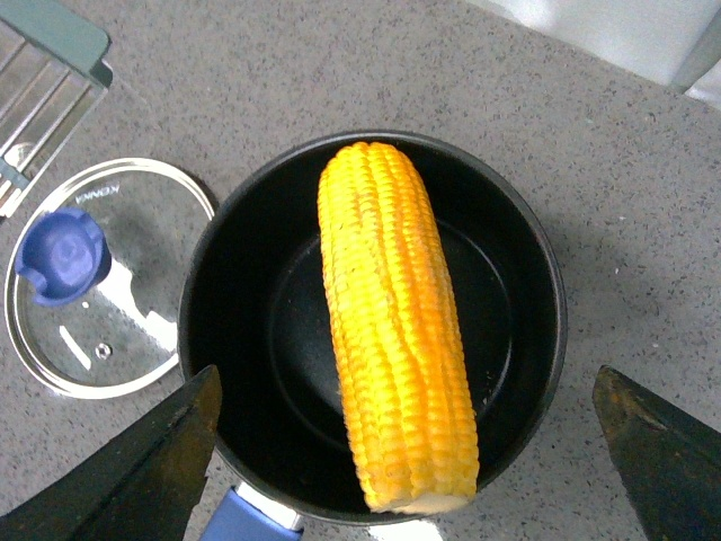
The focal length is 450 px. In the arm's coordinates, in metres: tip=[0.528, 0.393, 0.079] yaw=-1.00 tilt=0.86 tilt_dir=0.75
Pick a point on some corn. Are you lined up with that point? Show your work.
Corn: at (409, 416)
Going straight down, the gripper lands at: (415, 391)
Gap right in the image ≈ -0.003 m
Gap up in the image ≈ -0.008 m
Image right, in the arm's axes = (cos(yaw), sin(yaw)) = (cos(-1.00), sin(-1.00)) = (0.540, -0.841)
Image up, in the arm's axes = (-sin(yaw), cos(yaw)) = (0.841, 0.540)
Move = gap right × image right + gap up × image up = -0.003 × (0.540, -0.841) + (-0.008) × (0.841, 0.540) = (-0.008, -0.002) m
Goal = tip + move = (0.528, 0.393) + (-0.008, -0.002) = (0.520, 0.391) m
Length of the move = √((-0.008)² + (-0.002)²) = 0.008 m
Lined up (within 0.02 m)? 0.008 < 0.02, so yes
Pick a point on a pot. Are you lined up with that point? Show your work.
Pot: at (254, 312)
Going straight down, the gripper lands at: (415, 391)
Gap right in the image ≈ -0.104 m
Gap up in the image ≈ 0.051 m
Image right, in the arm's axes = (cos(yaw), sin(yaw)) = (cos(-1.00), sin(-1.00)) = (0.540, -0.841)
Image up, in the arm's axes = (-sin(yaw), cos(yaw)) = (0.841, 0.540)
Move = gap right × image right + gap up × image up = -0.104 × (0.540, -0.841) + 0.051 × (0.841, 0.540) = (-0.013, 0.115) m
Goal = tip + move = (0.528, 0.393) + (-0.013, 0.115) = (0.515, 0.508) m
Length of the move = √((-0.013)² + 0.115²) = 0.116 m
Lined up (within 0.02 m)? 0.116 ≥ 0.02, so no
